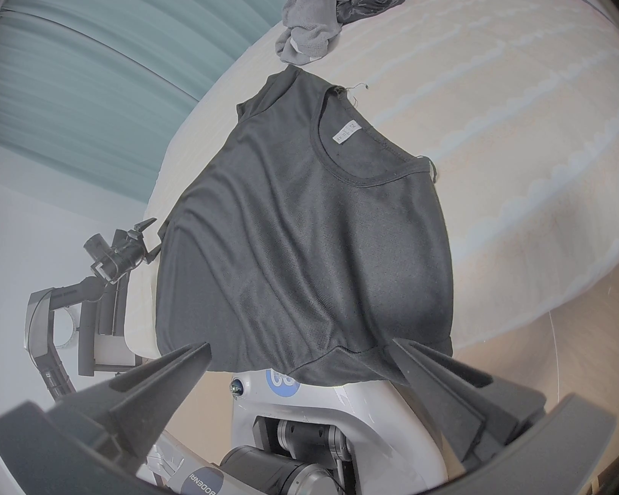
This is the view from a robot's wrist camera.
From this vantage point, how far off is the point at (340,225)? I need it in centimetres. Answer in JSON. Answer: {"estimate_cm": 17.8}
Let me know the depth of the point at (220,318). I need it in centimetres. Answer in JSON. Answer: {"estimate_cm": 24.6}
Ranking the point at (284,300) and the point at (196,250) by distance from the camera, which comes out farther? Answer in JSON. Answer: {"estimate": "point at (196,250)"}
Estimate how far the point at (220,318) lies from the point at (197,283) in the physical scene. I need it in centimetres. Answer in JSON. Answer: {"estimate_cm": 8.8}
Which is closest to the camera between the point at (149,191) and the point at (296,339)? Answer in JSON. Answer: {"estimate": "point at (296,339)"}
Along the viewing direction, how far away is the point at (197,283)? I need it in centimetres. Answer in JSON. Answer: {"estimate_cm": 29.3}
